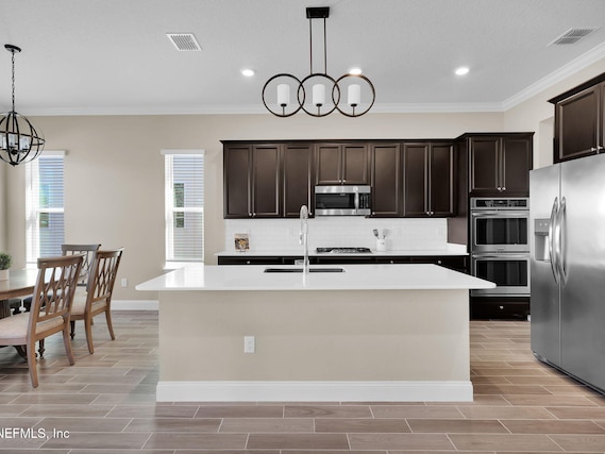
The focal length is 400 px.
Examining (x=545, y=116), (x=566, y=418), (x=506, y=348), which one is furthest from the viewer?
(x=545, y=116)

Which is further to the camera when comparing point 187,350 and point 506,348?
point 506,348

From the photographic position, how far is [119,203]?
567cm

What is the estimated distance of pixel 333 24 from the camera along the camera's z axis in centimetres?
334

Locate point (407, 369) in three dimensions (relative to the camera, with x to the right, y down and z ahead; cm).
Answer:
(73, 99, 281)

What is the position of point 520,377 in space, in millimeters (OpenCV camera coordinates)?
(1724, 1196, 3223)

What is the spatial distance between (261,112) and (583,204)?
13.1ft

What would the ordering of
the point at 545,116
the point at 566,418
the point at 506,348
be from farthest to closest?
the point at 545,116
the point at 506,348
the point at 566,418

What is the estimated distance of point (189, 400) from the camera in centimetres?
274

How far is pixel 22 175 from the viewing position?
5.70 m

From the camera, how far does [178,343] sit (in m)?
2.77

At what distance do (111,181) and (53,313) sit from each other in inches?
113

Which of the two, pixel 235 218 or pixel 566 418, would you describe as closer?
pixel 566 418

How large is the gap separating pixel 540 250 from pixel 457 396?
5.09 ft

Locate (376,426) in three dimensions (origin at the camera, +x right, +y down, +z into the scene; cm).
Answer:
(45, 120, 242)

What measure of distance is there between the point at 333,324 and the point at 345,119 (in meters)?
3.62

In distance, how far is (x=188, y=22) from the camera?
3.27 metres

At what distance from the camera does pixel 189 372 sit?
2.77 metres

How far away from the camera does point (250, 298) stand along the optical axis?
109 inches

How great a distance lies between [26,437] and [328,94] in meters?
4.47

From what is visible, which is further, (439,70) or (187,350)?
(439,70)

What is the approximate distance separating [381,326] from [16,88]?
16.6ft

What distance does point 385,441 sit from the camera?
7.43ft
